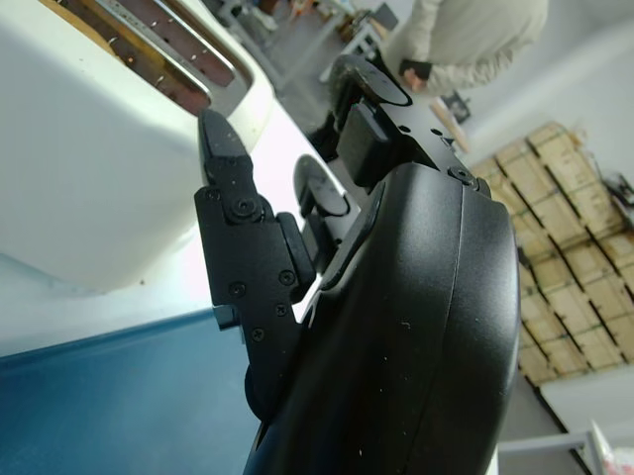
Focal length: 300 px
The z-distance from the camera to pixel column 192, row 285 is 0.263 metres.
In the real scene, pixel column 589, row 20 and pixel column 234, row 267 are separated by 3.585 metres, point to point.
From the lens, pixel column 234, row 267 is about 0.074 metres away.
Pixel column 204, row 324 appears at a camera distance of 0.250 metres.
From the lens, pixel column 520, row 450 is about 1.212 metres away.
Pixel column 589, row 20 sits 2.252 metres from the camera.
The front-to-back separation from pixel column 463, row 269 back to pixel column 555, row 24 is 2.312 metres.
